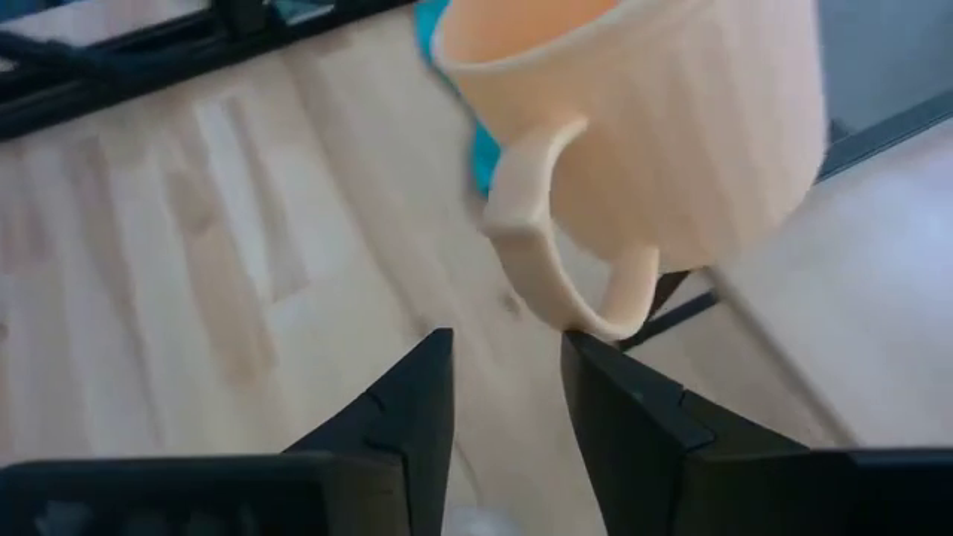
<question>For the gripper to line up with the mug at (646, 99), what vertical move in the gripper's frame is needed in mm? Tell me briefly.</question>
<answer>Looks like 53 millimeters up.</answer>
<question>Give the two-axis move, ignoring depth, that centers the gripper on the handle at (517, 221). Give it in mm. Answer in a sentence.</question>
<answer>Correction is 3 millimeters left and 32 millimeters up.</answer>
<question>gripper to the mug at (646, 99): go left or go right? Tell me briefly.</question>
<answer>Right, no doubt.</answer>
<question>Would a 460 millimeters advance of the TCP along its approach vector fall short of the teal cloth at (481, 163)?</question>
<answer>No.</answer>
